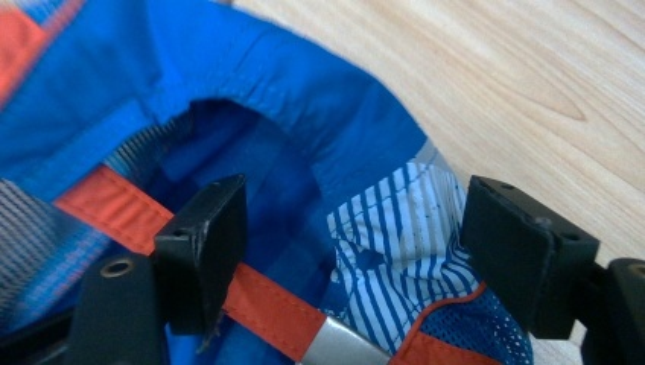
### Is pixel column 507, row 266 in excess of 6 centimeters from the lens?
Yes

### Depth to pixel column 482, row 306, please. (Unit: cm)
About 8.0 centimeters

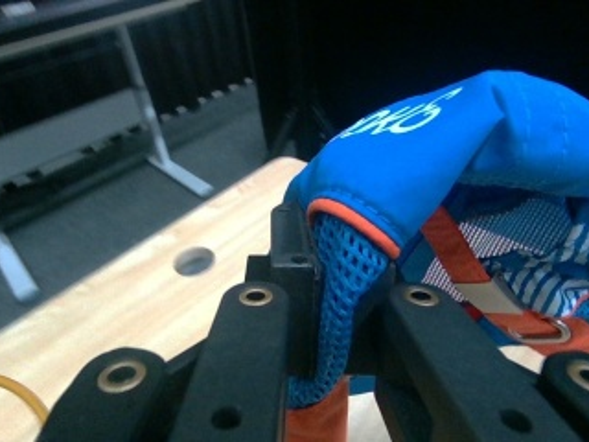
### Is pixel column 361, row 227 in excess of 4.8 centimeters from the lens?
Yes

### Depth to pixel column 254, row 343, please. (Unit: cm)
About 6.1 centimeters

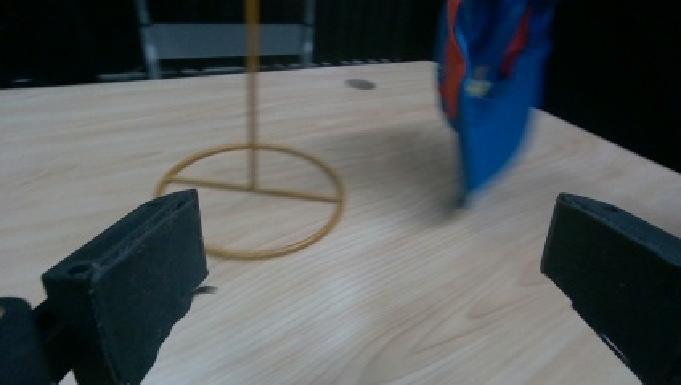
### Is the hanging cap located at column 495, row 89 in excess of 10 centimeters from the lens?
Yes

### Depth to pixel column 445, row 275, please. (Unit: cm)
About 26.1 centimeters

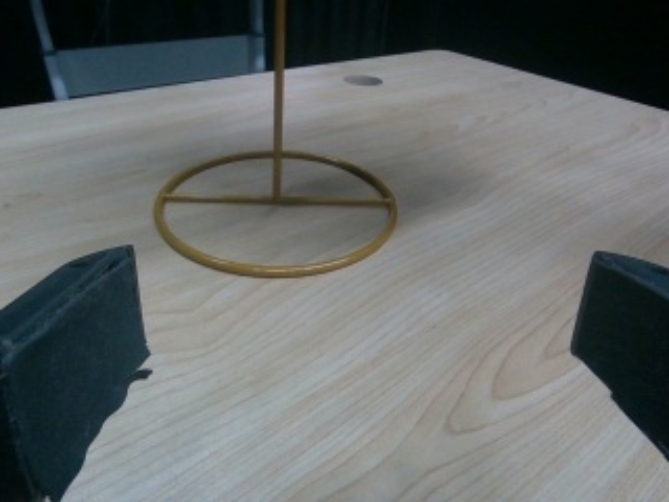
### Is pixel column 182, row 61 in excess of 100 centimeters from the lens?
Yes

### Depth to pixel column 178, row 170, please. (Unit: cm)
About 34.3 centimeters

